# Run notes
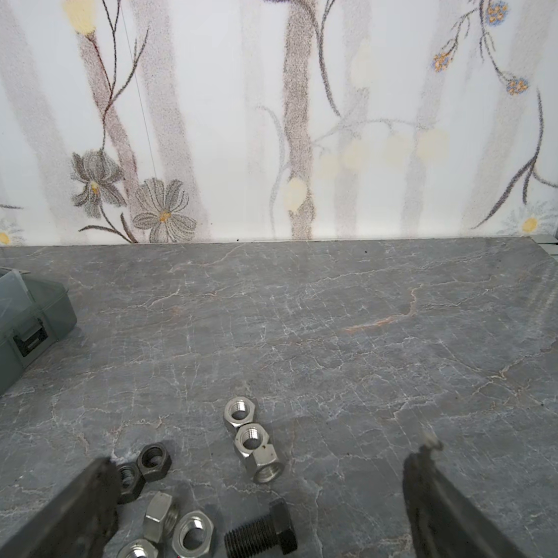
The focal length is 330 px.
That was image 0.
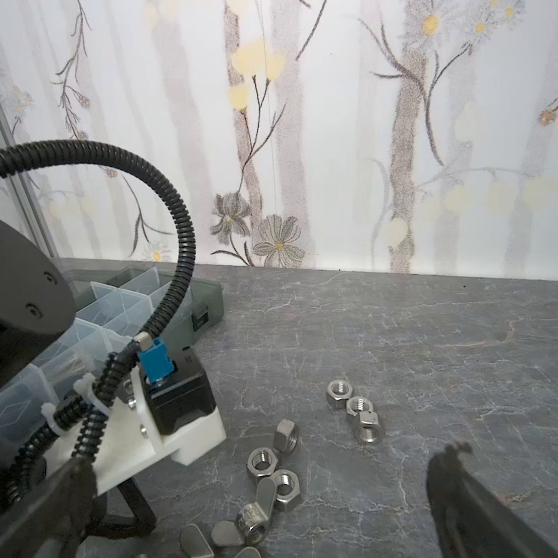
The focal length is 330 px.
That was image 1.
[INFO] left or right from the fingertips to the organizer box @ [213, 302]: Left
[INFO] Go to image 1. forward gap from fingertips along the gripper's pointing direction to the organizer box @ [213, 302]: 14 in
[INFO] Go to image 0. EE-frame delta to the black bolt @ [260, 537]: Right by 0 in, down by 5 in and forward by 2 in
